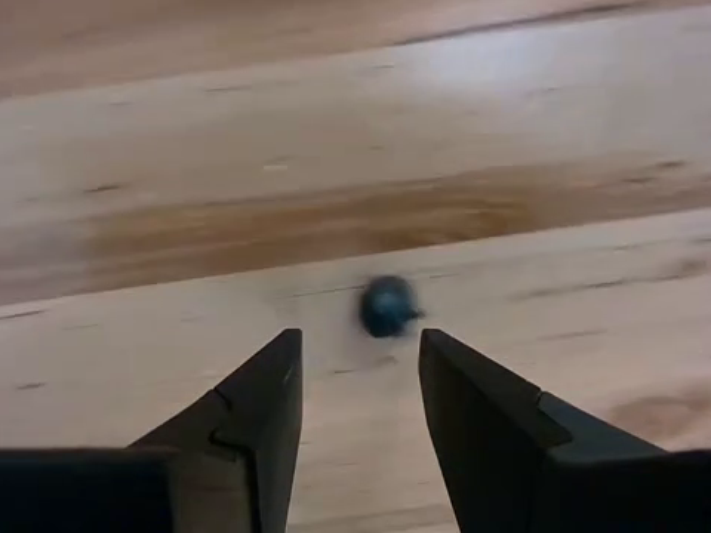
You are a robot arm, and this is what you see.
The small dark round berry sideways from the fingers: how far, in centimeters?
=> right: 0.6 centimetres
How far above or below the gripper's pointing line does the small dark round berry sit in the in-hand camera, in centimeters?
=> up: 0.7 centimetres
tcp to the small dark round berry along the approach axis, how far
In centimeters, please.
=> 1.1 centimetres
